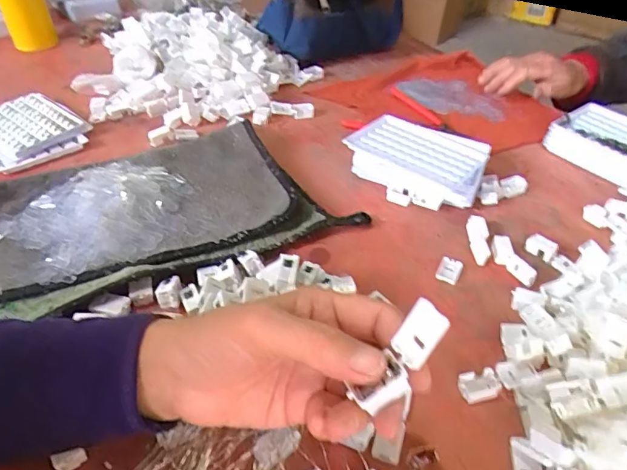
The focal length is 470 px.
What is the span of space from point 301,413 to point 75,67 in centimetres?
71.4

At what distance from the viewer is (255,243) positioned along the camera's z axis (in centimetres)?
43.0

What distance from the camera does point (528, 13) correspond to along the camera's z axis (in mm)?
2392

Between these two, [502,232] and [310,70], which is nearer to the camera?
[502,232]

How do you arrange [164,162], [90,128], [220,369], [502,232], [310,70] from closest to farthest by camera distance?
[220,369]
[502,232]
[164,162]
[90,128]
[310,70]

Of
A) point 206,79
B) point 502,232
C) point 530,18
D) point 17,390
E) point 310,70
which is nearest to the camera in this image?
point 17,390

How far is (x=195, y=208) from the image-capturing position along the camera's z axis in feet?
1.510

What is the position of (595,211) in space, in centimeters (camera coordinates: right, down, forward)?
(29.0, -2.4, 47.9)

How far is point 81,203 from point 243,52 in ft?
1.140

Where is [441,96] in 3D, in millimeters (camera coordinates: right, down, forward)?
(180, -195, 664)

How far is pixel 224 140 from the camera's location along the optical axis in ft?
1.782

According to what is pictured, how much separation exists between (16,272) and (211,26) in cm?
46.2

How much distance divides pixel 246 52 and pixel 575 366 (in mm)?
569

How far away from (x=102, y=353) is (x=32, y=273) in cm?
18.2

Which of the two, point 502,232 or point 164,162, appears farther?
point 164,162

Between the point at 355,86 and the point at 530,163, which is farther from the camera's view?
the point at 355,86

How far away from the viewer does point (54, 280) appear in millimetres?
383

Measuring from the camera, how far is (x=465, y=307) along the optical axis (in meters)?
0.390

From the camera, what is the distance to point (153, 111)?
0.600 meters

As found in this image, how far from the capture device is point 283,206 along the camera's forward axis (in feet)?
1.468

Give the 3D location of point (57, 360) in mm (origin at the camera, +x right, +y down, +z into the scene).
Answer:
(-143, 70, 268)

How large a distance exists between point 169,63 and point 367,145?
0.339m

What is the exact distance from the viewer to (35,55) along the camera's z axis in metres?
0.779
